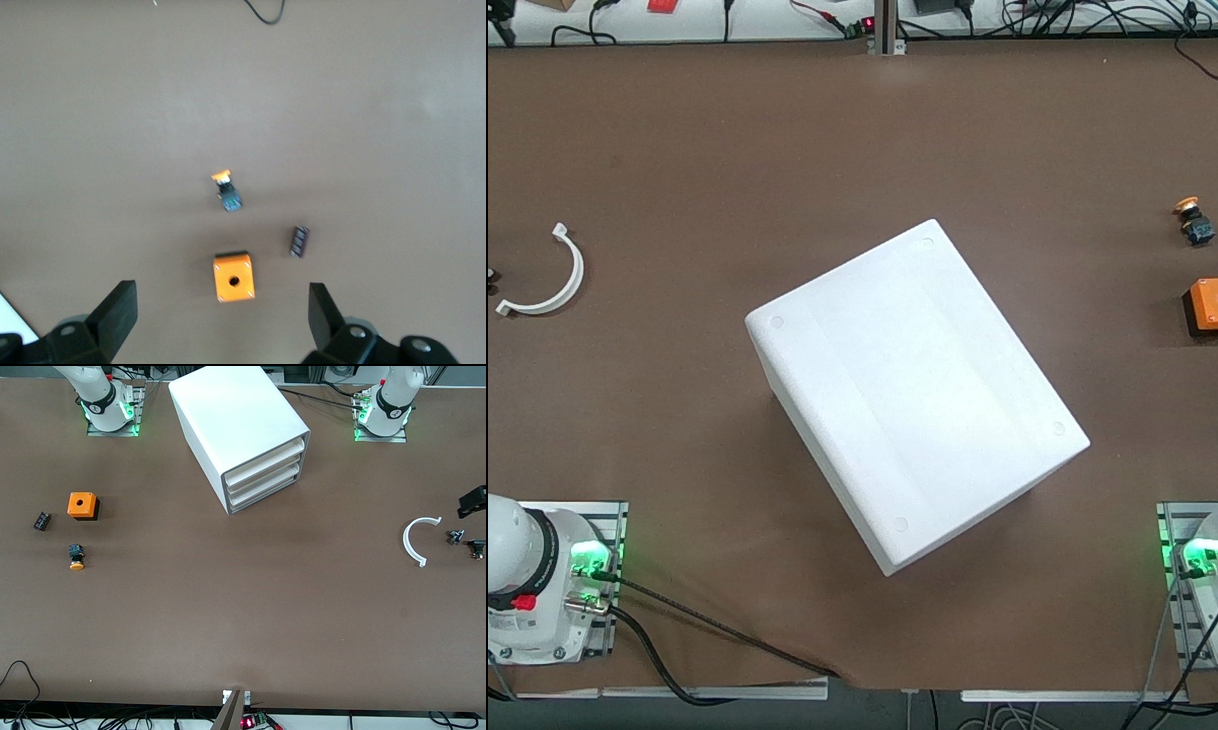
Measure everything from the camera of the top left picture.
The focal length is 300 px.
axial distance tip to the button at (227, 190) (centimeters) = 43.6
